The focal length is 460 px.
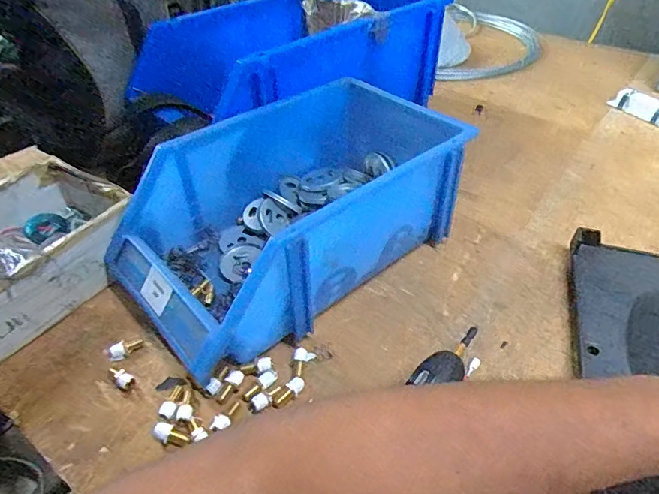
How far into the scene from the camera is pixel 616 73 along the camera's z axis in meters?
0.899

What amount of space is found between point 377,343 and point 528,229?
9.80 inches

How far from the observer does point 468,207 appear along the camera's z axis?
580mm

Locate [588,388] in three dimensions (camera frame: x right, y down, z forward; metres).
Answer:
(0.141, 0.077, 0.254)

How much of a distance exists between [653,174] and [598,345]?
1.167 feet

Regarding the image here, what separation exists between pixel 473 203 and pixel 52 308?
0.479m

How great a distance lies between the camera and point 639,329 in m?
0.418

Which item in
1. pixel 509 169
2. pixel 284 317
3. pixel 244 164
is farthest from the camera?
pixel 509 169

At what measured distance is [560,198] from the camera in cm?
58.7

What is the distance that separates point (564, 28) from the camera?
1144mm

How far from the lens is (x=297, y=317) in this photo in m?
0.407

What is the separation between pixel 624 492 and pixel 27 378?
0.473 m

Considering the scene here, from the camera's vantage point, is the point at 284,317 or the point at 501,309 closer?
the point at 284,317

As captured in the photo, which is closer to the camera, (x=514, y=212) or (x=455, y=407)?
(x=455, y=407)

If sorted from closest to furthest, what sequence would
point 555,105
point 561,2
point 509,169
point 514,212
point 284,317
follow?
point 284,317 < point 514,212 < point 509,169 < point 555,105 < point 561,2

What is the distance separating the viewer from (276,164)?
54.4 cm

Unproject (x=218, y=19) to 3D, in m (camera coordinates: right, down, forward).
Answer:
(-0.157, -0.322, 0.660)

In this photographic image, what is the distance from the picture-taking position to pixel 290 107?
524 millimetres

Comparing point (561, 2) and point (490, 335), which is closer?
point (490, 335)

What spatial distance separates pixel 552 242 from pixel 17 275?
0.536m

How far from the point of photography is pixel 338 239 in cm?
39.2

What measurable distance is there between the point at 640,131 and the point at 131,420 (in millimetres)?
805

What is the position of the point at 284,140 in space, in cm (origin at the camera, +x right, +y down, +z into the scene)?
(-5.3, -12.3, 53.7)
